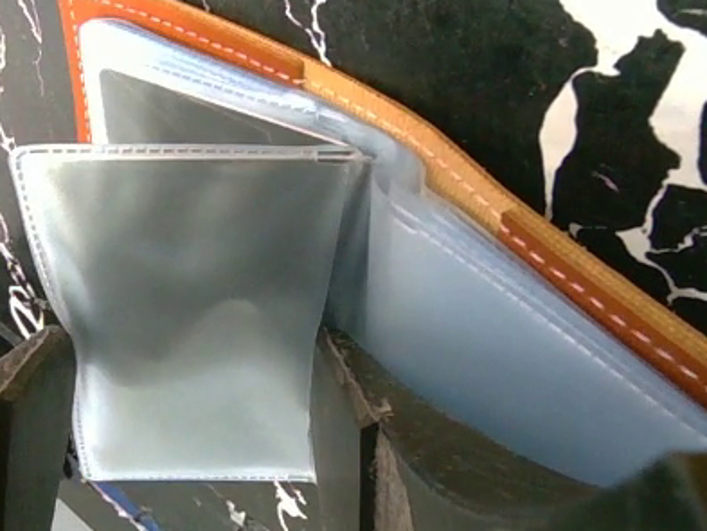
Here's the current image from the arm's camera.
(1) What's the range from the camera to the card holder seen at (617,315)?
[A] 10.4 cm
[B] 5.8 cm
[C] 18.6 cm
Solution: [A]
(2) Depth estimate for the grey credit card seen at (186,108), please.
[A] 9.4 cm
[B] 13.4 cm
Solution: [B]
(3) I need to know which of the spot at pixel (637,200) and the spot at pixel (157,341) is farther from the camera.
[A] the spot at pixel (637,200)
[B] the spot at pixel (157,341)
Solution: [B]
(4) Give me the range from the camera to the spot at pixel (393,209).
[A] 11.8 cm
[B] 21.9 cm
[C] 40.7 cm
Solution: [A]
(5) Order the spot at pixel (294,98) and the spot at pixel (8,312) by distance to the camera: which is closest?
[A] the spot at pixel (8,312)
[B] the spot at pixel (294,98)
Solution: [B]
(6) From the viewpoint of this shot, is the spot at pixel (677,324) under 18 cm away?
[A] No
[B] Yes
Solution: [B]
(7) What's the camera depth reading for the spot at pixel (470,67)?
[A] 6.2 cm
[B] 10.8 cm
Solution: [B]
